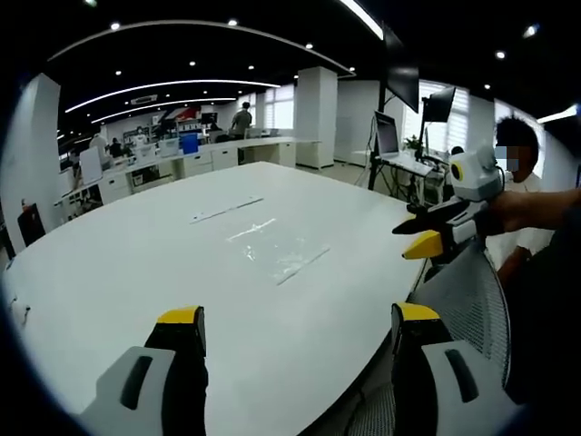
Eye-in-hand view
Subtracting the depth of point column 171, row 328 from that of point column 291, row 298 gives 257 millimetres.
By my estimate, the thin pale strip at column 225, row 212 is 622 millimetres from the camera.
Along the camera's viewing axis, the large white table at column 136, row 272 is 326 millimetres out.
The real-world distance between point column 333, row 283 and the thin pale strip at column 225, row 212 is approximately 435 millimetres.
The distance between the lens and point column 448, row 222 is 183 millimetres.
From where the picture was taken, point column 417, row 242 is about 196 millimetres away.
Point column 258, row 142 appears at a camera distance of 2989 millimetres.
Along the camera's viewing axis, point column 178, row 184 is 905 millimetres out.
